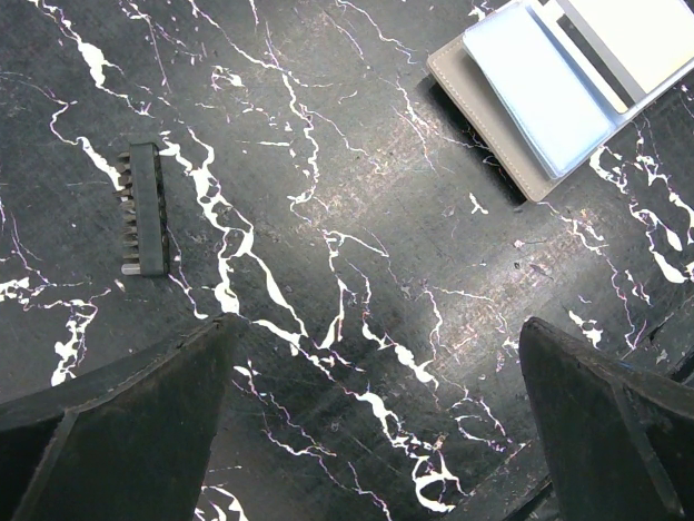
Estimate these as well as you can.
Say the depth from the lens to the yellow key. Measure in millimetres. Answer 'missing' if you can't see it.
missing
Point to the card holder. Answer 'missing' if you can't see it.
column 491, row 127
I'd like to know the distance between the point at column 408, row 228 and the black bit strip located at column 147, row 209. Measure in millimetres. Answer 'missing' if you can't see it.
152 millimetres
